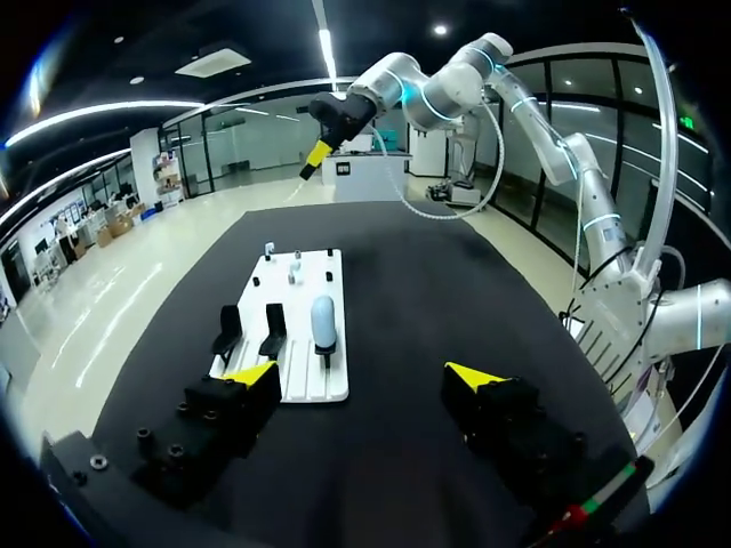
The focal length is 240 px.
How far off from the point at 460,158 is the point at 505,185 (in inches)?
31.39

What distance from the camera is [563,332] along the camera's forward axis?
0.852ft

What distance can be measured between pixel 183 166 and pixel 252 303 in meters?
6.200

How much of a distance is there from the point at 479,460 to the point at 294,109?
17.822 ft

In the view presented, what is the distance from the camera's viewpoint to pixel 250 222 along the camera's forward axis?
2.143 ft

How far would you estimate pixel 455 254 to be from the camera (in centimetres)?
45.1

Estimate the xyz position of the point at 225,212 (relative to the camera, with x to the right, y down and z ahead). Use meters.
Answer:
(-2.092, -0.953, 2.963)

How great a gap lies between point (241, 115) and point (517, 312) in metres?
5.777

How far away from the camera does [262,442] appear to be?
162 mm

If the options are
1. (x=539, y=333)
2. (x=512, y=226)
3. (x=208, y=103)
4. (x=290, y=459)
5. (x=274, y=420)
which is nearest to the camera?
(x=290, y=459)

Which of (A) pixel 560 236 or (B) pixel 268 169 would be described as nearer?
(A) pixel 560 236

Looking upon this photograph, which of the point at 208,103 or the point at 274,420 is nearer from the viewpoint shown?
the point at 274,420

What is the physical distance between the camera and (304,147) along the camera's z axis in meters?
4.307

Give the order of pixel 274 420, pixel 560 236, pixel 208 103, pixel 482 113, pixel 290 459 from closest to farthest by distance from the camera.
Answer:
1. pixel 290 459
2. pixel 274 420
3. pixel 560 236
4. pixel 482 113
5. pixel 208 103

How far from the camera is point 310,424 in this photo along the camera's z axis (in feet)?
0.602

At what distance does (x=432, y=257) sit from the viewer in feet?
1.447

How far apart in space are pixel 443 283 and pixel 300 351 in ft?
0.775

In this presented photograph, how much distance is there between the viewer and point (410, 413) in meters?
0.193

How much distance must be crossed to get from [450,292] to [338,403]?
230mm

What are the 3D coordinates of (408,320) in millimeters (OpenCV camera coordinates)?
(49, 53, 300)

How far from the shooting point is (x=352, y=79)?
345.4 cm

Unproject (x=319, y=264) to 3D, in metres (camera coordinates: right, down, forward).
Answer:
(-0.088, -0.025, 0.414)

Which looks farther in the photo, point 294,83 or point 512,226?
point 294,83
